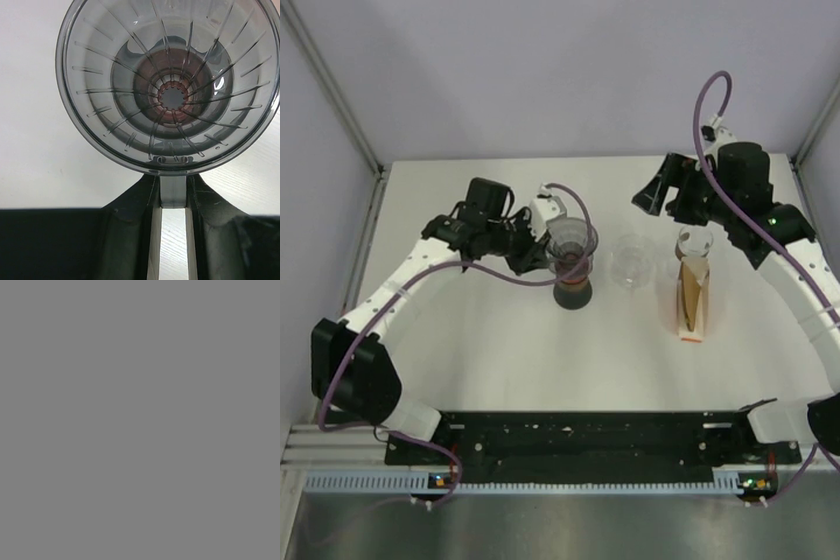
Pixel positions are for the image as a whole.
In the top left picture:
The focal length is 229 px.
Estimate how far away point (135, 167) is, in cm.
9.9
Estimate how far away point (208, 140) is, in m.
0.115
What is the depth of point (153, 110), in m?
0.149
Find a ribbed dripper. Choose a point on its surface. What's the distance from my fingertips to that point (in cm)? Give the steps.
Where the fingertips would meet: pixel (173, 169), depth: about 14.9 cm
Ribbed dripper: pixel (102, 87), depth: about 11.9 cm
Ahead = object depth - fingertip depth = 11.9 - 14.9 = -3.0 cm
Right of the fingertips: about -3.8 cm
Down from the fingertips: about -4.7 cm
Total distance = sqrt(ahead^2 + right^2 + down^2) = sqrt((-3.0)^2 + (-3.8)^2 + (-4.7)^2) = 6.7 cm
